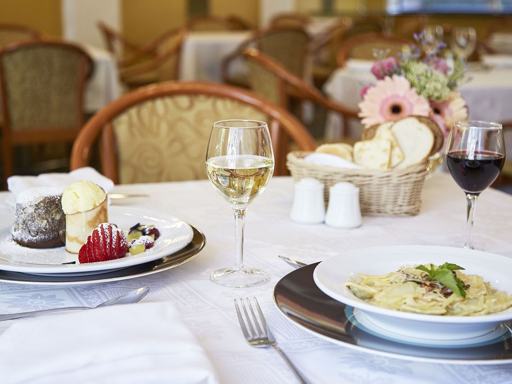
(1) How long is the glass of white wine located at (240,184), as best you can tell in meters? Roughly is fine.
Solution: 0.2 metres.
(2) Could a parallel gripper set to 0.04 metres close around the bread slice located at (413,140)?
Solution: No.
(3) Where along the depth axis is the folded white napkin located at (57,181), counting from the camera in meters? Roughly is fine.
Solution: 1.3 metres.
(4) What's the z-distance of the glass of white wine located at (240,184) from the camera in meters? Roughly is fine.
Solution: 1.1 metres.
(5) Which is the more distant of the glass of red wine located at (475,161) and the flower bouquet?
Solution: The flower bouquet.
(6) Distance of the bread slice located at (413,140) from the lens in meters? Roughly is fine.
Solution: 1.4 metres.
